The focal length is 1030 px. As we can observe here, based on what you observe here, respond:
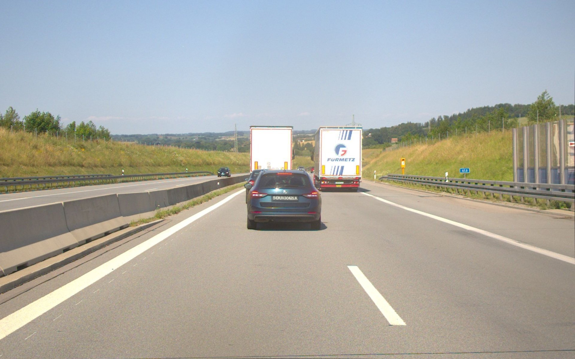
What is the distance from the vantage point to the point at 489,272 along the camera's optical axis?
1493 cm

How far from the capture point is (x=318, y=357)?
8306 mm

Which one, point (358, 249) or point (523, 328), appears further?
point (358, 249)

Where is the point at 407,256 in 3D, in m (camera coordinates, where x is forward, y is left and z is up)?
(17.46, -2.08, -1.37)

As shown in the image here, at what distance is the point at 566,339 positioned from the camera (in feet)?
30.2

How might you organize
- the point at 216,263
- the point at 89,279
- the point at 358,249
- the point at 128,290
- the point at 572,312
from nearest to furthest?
the point at 572,312
the point at 128,290
the point at 89,279
the point at 216,263
the point at 358,249

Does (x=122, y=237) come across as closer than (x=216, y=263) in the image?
No

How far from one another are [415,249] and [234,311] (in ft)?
28.9

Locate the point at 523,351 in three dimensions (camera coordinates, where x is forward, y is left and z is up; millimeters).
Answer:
(8594, -1996, -1466)

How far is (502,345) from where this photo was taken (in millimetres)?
8847

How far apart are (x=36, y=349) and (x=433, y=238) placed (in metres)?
14.3

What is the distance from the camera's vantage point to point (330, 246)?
19.5 m

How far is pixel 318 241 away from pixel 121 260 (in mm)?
5716

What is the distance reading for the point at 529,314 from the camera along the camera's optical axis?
10696 mm

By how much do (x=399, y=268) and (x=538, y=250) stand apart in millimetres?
4481

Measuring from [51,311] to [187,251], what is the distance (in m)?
7.60

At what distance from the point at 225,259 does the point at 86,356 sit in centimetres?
851

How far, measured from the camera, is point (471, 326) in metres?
9.85

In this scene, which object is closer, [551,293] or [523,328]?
[523,328]

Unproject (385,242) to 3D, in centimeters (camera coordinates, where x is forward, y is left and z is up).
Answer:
(2070, -201, -133)

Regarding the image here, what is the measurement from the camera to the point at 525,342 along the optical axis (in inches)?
354

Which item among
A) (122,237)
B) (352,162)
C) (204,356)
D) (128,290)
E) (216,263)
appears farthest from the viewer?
(352,162)

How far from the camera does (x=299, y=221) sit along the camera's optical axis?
2278 centimetres
